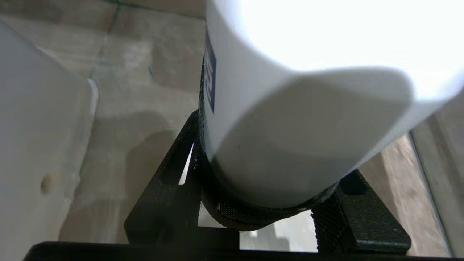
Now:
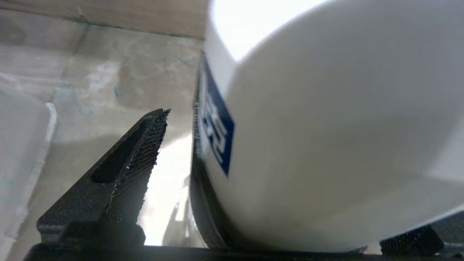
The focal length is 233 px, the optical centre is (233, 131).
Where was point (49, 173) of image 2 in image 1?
[95, 144]
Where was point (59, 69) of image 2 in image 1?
[96, 48]
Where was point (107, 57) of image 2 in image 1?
[140, 38]
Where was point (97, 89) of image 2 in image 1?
[132, 67]
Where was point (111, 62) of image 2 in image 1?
[143, 43]
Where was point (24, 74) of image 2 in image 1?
[64, 51]
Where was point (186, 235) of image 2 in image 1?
hidden
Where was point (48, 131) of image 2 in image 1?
[91, 106]
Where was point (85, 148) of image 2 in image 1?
[125, 123]
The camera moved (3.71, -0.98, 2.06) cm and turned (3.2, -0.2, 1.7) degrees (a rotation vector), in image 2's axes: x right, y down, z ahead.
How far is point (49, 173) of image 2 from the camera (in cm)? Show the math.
Match in image 1: (95, 144)
Lens distortion: small
With the camera's turn undone = (95, 144) rotated by (-3.2, 0.2, -1.7) degrees = (96, 161)
Shift in x = 96 - 49 = 47 px
Pixels from centre = 96 - 233 = -137 px
Depth = (focal length * move right - pixels from centre * move ahead) / shift = (233 * 3.71 - (-137) * 2.06) / 47 = (864.43 - (-282.22)) / 47 = 1146.65 / 47 = 24.4 cm
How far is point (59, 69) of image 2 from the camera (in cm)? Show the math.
Match in image 1: (96, 48)
Lens distortion: small
With the camera's turn undone = (96, 48) rotated by (-3.2, 0.2, -1.7) degrees = (97, 67)
Shift in x = 97 - 59 = 38 px
Pixels from centre = 97 - 233 = -136 px
Depth = (focal length * move right - pixels from centre * move ahead) / shift = (233 * 3.71 - (-136) * 2.06) / 38 = (864.43 - (-280.16)) / 38 = 1144.59 / 38 = 30.1 cm
